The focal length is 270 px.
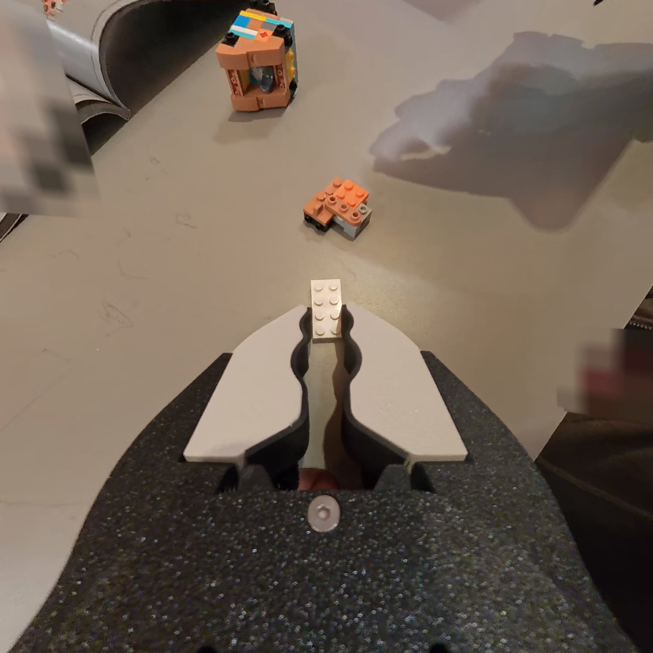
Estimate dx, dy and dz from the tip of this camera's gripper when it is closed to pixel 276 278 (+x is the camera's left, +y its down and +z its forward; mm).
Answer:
(28, -18, 13)

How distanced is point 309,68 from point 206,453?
0.253 m

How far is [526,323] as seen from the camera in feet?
0.498

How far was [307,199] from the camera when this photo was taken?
0.558ft

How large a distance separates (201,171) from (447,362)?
0.616ft

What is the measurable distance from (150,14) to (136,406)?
286 mm

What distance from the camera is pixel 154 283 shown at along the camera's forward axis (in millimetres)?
155

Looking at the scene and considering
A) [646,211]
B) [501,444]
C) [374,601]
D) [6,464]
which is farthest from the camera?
[646,211]

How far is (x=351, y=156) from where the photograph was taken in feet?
0.586

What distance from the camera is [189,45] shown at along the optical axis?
0.201 m

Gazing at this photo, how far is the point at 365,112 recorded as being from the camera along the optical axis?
0.616 ft

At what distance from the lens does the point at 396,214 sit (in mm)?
168

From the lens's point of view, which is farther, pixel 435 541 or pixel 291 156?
pixel 291 156

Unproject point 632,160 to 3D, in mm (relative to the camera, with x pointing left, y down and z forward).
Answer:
(-201, -109, 180)

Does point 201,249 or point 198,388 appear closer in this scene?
point 198,388

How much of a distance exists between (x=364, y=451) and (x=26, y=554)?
16.7 centimetres

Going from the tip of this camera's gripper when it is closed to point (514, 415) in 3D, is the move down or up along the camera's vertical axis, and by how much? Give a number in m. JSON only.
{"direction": "down", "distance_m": 0.055}

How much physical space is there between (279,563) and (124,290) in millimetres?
163

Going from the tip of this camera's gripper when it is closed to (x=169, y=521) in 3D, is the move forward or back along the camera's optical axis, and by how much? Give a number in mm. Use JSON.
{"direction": "back", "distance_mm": 95}

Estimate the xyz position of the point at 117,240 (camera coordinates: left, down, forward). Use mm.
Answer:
(123, -50, 161)

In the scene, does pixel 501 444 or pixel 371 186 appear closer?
pixel 501 444

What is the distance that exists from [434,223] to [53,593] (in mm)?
196

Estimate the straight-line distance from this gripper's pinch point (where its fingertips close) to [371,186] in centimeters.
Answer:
8.9

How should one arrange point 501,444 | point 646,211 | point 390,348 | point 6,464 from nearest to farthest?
point 501,444 < point 390,348 < point 6,464 < point 646,211

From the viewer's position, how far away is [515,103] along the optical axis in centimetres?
19.1

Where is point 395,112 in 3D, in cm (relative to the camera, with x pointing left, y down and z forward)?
(-4.7, -14.7, 18.8)

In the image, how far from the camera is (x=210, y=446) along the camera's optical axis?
0.215 ft
